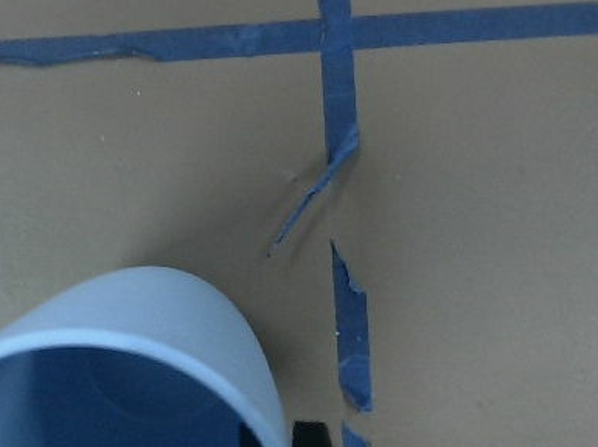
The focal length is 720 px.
the spot at pixel (x=482, y=346) depth value ... 23.1 centimetres
the spot at pixel (x=109, y=2) z-depth ... 21.5 centimetres
distance from the spot at pixel (x=552, y=149) to the spot at pixel (x=109, y=2) ... 14.3 centimetres
